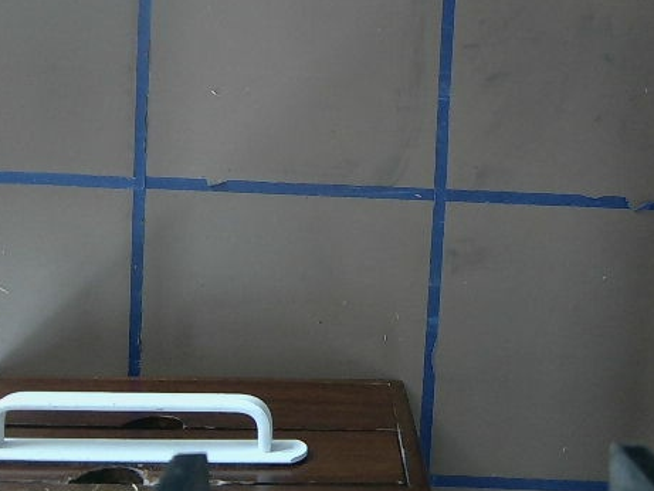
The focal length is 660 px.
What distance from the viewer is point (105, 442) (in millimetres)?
408

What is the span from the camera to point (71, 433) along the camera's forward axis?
0.43 metres

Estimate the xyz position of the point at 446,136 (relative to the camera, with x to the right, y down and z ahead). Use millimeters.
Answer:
(96, -88, 522)

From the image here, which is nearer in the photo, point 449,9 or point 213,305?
point 449,9

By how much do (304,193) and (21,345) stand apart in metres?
0.27

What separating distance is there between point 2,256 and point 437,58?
389 mm

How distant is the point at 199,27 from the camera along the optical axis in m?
0.52

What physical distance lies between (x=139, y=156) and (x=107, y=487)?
0.27 m

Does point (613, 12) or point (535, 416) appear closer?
point (613, 12)

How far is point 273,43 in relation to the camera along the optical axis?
52.1cm

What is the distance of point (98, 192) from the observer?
54.1 cm

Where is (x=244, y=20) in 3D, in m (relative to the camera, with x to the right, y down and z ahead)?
(-0.066, -0.179, 0.520)

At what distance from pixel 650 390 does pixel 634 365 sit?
0.03 meters

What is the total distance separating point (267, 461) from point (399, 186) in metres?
0.24

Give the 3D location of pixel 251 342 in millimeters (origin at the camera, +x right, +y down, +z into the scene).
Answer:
(-62, 80, 548)

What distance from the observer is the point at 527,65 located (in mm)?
513

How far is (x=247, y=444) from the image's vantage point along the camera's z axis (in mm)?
401

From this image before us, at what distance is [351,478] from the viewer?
1.192 feet

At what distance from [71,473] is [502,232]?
35.0 centimetres

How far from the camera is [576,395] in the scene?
21.25 inches
